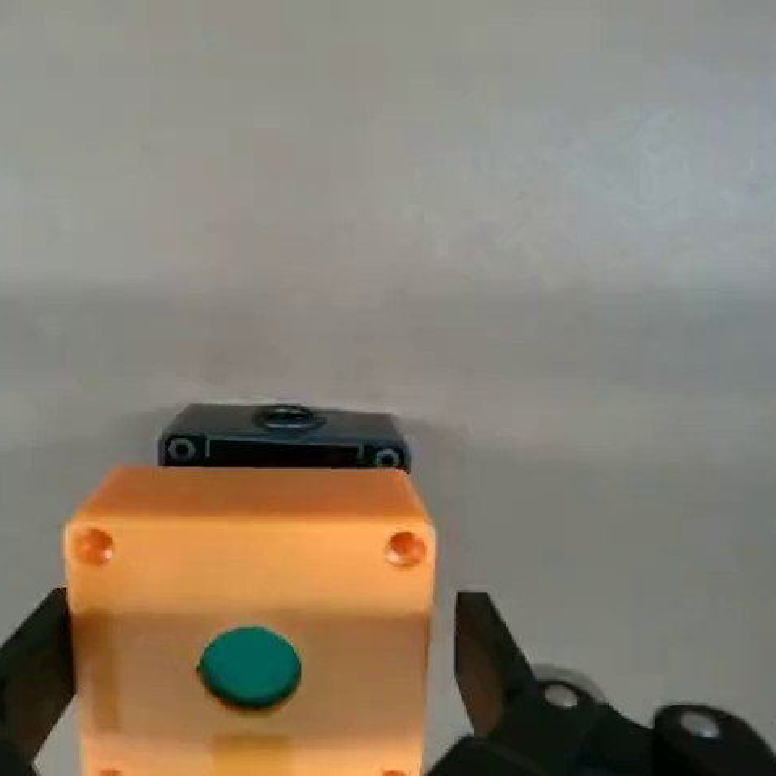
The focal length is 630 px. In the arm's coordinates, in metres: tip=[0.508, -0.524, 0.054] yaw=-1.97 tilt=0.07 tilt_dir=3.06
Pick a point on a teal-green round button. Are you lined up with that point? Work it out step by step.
Teal-green round button: at (249, 666)
Spot straight below the gripper: (275, 600)
Gap right in the picture ~ -0.004 m
Gap up in the picture ~ 0.000 m
Picture right, in the arm's axes = (cos(yaw), sin(yaw)) = (cos(-1.97), sin(-1.97)) = (-0.389, -0.921)
Picture up, in the arm's axes = (-sin(yaw), cos(yaw)) = (0.921, -0.389)
Move = gap right * picture right + gap up * picture up = -0.004 * (-0.389, -0.921) + 0.000 * (0.921, -0.389) = (0.002, 0.004) m
Target = tip + move = (0.508, -0.524) + (0.002, 0.004) = (0.510, -0.520) m
Length of the move = sqrt(0.002**2 + 0.004**2) = 0.004 m
Lined up (within 0.02 m)? 0.004 < 0.02, so yes
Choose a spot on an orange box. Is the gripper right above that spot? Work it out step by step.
Orange box: at (181, 556)
Spot straight below the gripper: (275, 600)
Gap right in the picture ~ -0.017 m
Gap up in the picture ~ 0.024 m
Picture right, in the arm's axes = (cos(yaw), sin(yaw)) = (cos(-1.97), sin(-1.97)) = (-0.389, -0.921)
Picture up, in the arm's axes = (-sin(yaw), cos(yaw)) = (0.921, -0.389)
Move = gap right * picture right + gap up * picture up = -0.017 * (-0.389, -0.921) + 0.024 * (0.921, -0.389) = (0.029, 0.006) m
Target = tip + move = (0.508, -0.524) + (0.029, 0.006) = (0.537, -0.518) m
Length of the move = sqrt(0.029**2 + 0.006**2) = 0.030 m
Lined up (within 0.02 m)? 0.030 >= 0.02, so no
